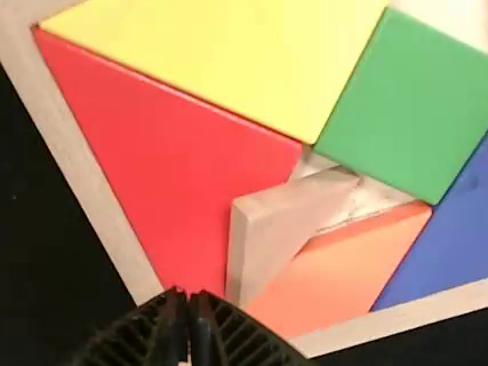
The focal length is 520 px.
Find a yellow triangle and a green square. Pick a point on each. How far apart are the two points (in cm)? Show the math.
Yellow triangle: pixel (240, 38), depth ≈ 11.7 cm
Green square: pixel (416, 101), depth ≈ 12.2 cm
Gap across the image ≈ 4.3 cm
Depth gap = 12.2 − 11.7 = 0.5 cm
Distance = √(gap across the image² + depth gap²) = √(4.3² + 0.5²) = 4.3 cm
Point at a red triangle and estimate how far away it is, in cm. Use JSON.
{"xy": [166, 170], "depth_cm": 13.0}
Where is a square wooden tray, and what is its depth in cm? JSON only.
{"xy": [100, 213], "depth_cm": 13.7}
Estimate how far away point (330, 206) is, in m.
0.132
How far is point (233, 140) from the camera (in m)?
0.126
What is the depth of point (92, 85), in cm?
12.2
